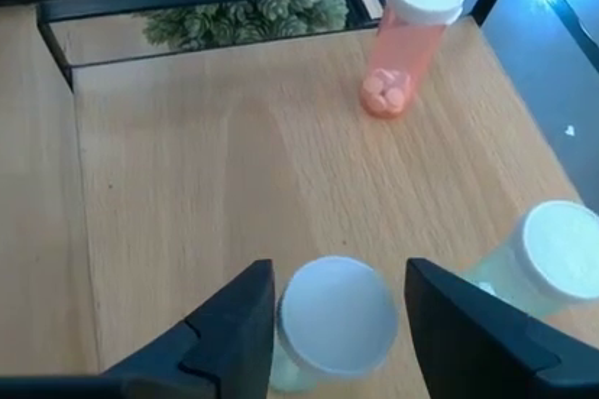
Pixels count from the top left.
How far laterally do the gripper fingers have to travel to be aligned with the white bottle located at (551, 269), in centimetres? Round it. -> Right by 5 centimetres
